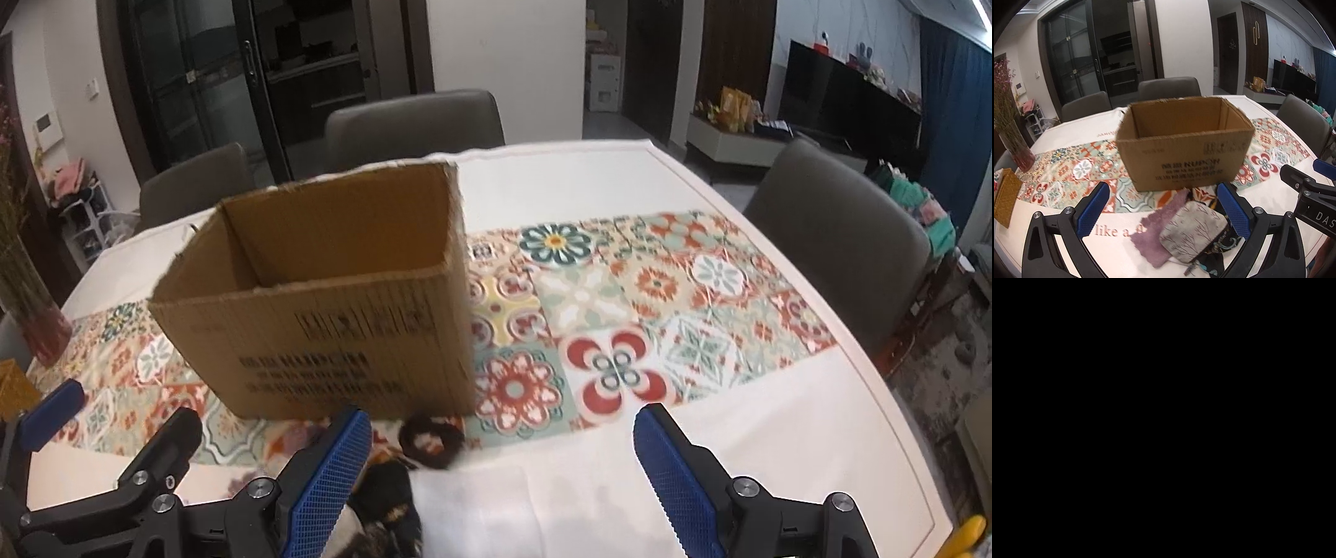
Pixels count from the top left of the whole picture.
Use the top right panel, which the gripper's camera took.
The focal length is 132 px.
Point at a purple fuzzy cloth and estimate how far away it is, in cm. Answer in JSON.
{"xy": [1156, 233], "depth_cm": 20.1}
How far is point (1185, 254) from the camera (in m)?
0.15
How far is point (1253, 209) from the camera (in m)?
0.06
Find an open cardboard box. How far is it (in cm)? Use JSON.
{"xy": [1186, 149], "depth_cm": 19.9}
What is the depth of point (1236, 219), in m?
0.07
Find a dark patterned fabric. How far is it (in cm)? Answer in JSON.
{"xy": [1220, 246], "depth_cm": 14.0}
